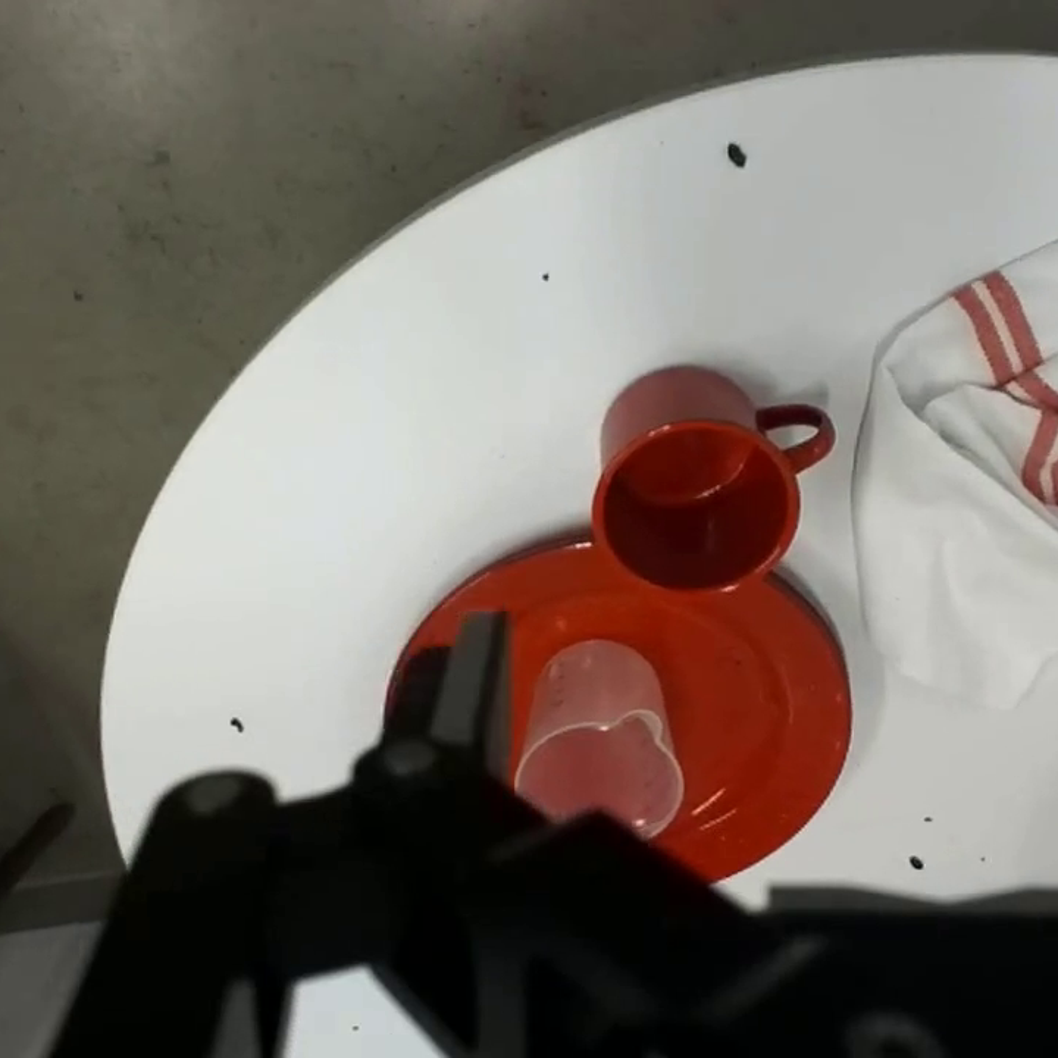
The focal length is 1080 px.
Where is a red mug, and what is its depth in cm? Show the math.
Pixel: (684, 410)
Edges: (663, 586), (735, 384)
Size in the image = sqrt((735 - 663)^2 + (586 - 384)^2) = 214 px
Actual size: about 10.1 cm
Distance = focal length * actual size / size in the image = 1080 * 10.1 / 214 = 51.0 cm
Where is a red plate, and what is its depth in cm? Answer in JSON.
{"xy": [773, 704], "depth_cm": 62.0}
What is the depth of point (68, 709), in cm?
175.9
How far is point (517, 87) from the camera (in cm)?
127.4
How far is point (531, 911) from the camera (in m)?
0.090
